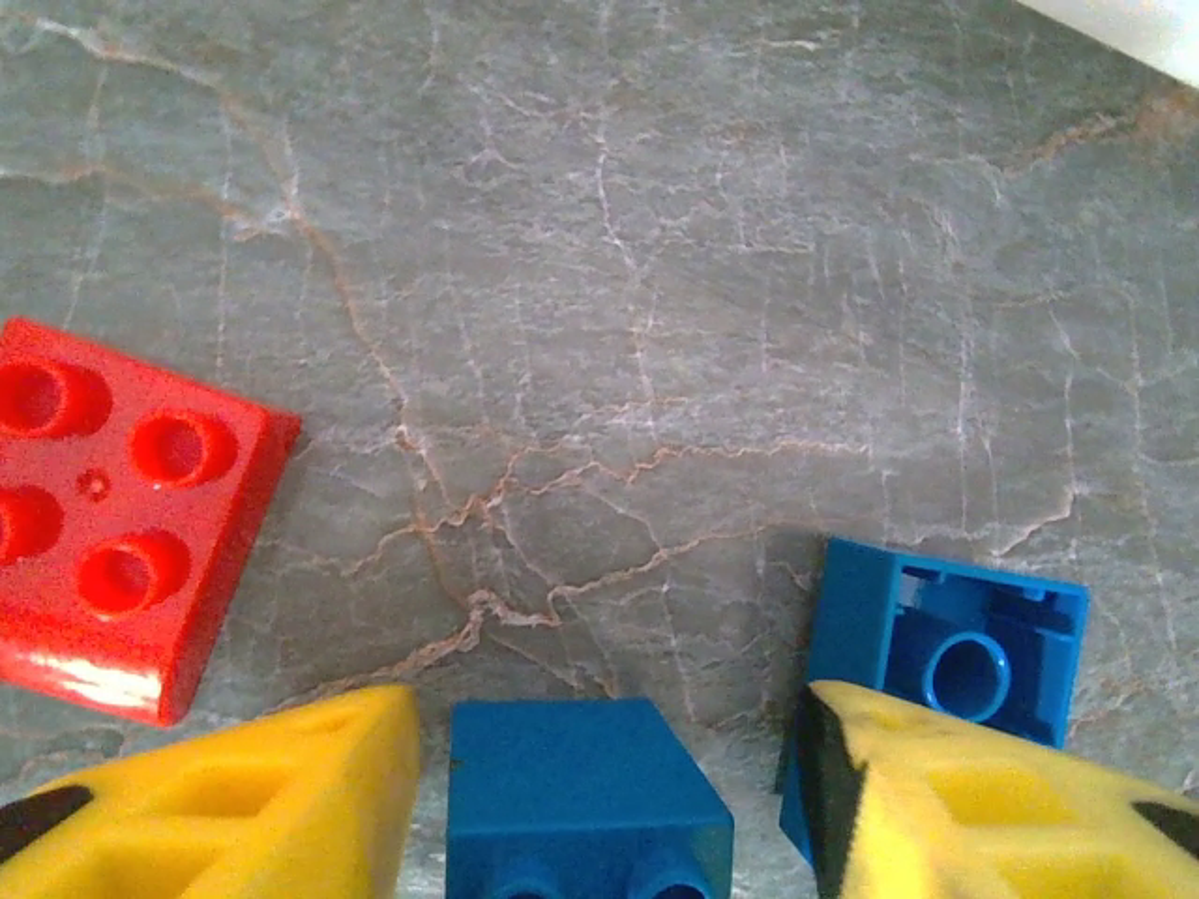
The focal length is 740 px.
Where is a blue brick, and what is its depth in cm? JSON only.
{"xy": [585, 796], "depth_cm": 8.4}
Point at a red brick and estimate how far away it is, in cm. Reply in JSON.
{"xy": [122, 508], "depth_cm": 8.7}
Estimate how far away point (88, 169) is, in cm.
10.4
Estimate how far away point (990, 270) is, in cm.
12.8
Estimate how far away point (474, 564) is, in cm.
11.4
